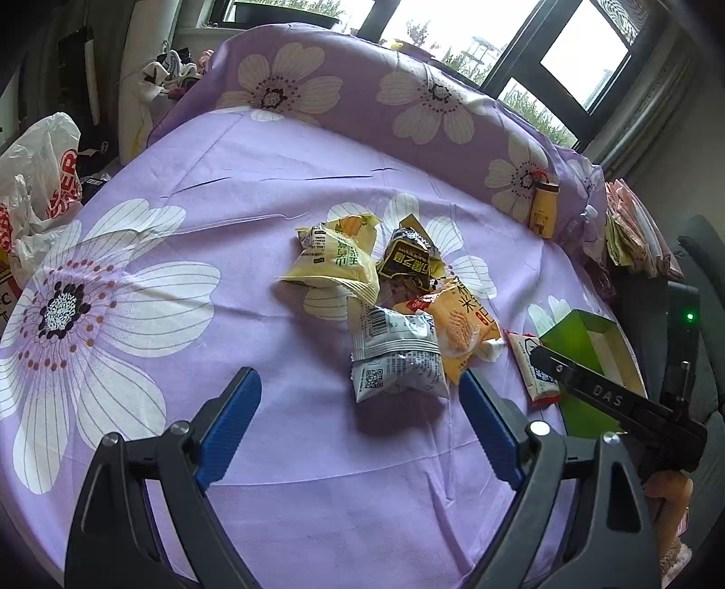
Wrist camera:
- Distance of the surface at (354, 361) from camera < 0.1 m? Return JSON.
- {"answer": false}
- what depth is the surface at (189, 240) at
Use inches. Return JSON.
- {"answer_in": 7.3}
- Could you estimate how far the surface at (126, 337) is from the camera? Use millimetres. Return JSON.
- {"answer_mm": 128}
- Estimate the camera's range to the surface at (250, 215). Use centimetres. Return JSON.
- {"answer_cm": 22.3}
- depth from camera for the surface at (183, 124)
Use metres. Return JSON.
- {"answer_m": 0.283}
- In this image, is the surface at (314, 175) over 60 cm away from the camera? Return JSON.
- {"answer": false}
